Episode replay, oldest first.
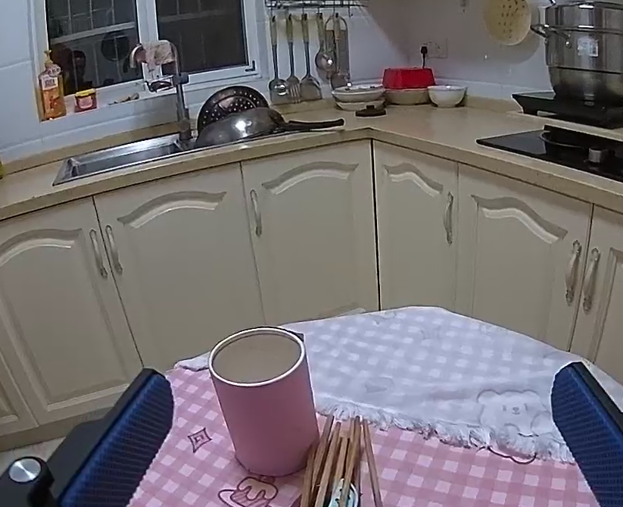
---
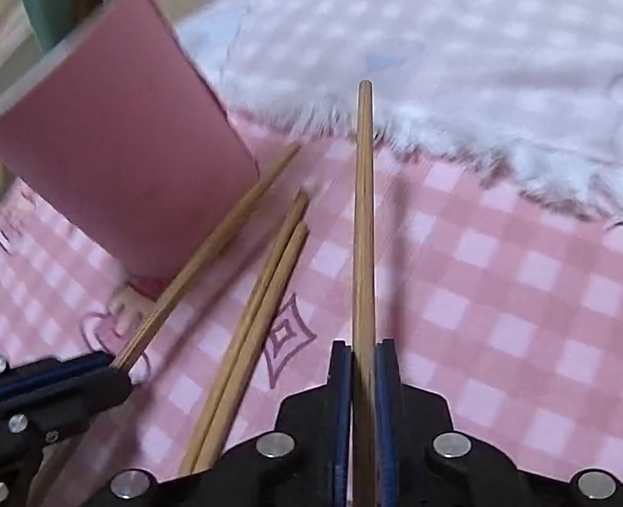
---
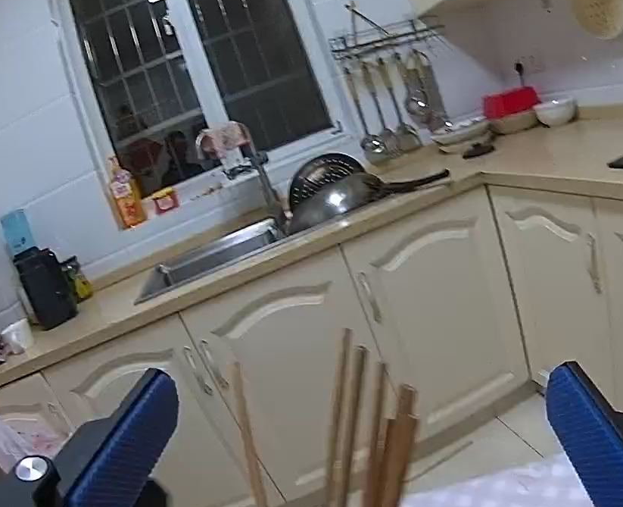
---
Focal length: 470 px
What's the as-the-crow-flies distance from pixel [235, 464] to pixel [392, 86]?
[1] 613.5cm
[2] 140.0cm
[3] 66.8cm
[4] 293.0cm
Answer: 2
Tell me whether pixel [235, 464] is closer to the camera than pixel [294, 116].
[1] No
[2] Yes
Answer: 2
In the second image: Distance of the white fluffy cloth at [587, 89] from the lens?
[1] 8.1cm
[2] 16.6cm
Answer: 2
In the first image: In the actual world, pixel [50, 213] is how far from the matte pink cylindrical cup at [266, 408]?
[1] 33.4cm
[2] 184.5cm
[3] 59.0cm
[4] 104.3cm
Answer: 4
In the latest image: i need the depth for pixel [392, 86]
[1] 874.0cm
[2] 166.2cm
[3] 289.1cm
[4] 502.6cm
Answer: 2
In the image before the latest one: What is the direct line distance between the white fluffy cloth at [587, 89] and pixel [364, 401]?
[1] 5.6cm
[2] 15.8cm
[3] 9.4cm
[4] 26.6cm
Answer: 2
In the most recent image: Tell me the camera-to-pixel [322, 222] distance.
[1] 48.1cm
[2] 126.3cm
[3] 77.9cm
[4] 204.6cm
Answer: 2
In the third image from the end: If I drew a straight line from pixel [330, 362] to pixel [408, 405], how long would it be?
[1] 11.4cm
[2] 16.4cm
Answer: 1
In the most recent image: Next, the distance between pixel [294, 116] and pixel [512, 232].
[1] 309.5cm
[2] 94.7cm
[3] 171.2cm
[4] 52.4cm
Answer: 2
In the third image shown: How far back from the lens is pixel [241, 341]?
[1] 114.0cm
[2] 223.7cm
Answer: 1
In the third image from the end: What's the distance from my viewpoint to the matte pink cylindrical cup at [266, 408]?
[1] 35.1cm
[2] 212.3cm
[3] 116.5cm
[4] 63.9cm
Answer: 1
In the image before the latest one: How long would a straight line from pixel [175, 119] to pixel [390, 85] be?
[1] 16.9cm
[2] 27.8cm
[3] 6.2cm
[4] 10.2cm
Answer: 4
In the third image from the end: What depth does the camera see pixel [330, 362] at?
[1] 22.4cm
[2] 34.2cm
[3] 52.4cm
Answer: 3
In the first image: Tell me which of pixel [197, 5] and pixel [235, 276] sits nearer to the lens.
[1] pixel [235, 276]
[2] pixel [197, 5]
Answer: 1
